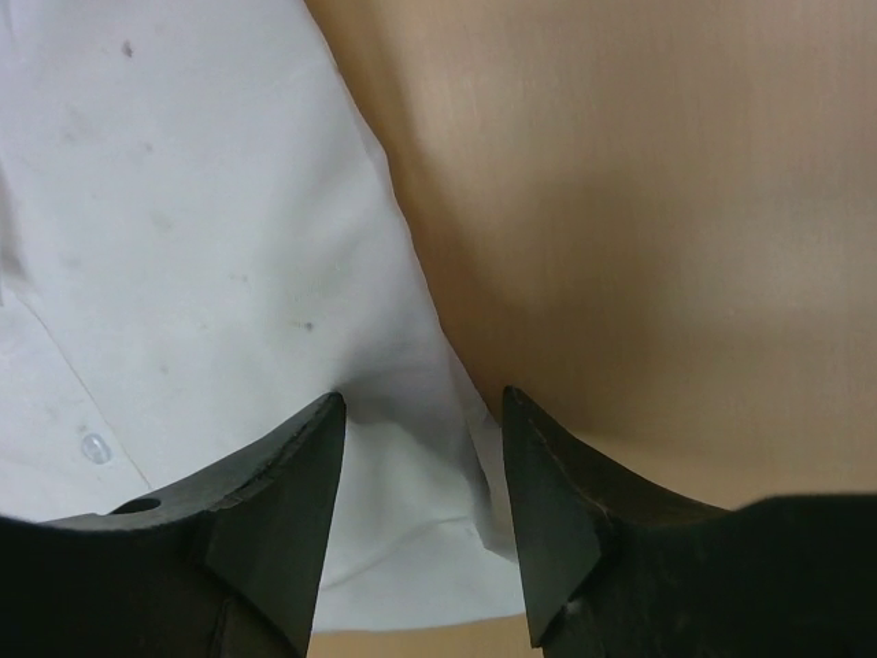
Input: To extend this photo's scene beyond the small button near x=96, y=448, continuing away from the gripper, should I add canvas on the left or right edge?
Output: left
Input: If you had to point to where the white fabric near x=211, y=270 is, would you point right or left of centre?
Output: left
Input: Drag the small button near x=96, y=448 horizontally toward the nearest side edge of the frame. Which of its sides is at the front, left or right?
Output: left
